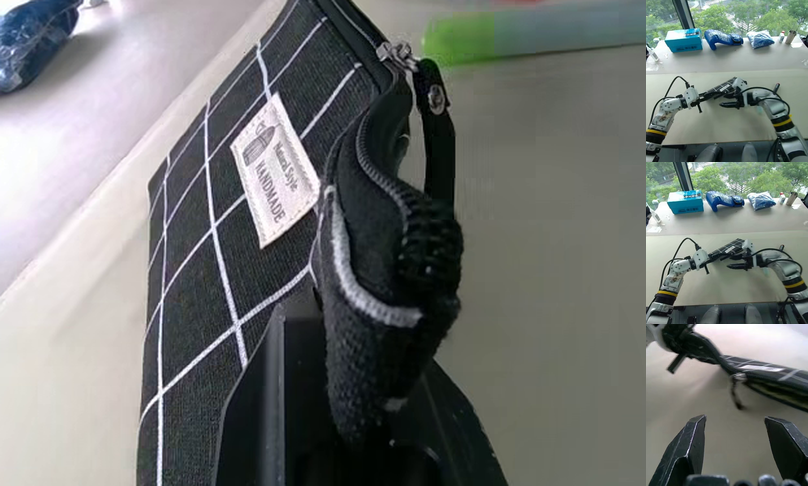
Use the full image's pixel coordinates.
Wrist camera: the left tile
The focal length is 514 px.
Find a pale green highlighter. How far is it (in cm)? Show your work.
Pixel: (559, 29)
Opposite edges: (560, 5), (565, 52)
Size in pixels = √((565 − 560)² + (52 − 5)²) = 47 px
Actual size ≈ 2.0 cm
Depth = focal length × actual size ÷ size in pixels = 514 × 2.0 ÷ 47 = 21.9 cm
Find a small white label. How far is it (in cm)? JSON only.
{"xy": [276, 168], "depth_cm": 15.8}
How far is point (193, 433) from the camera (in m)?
0.133
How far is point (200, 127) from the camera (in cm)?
22.7
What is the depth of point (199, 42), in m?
0.397
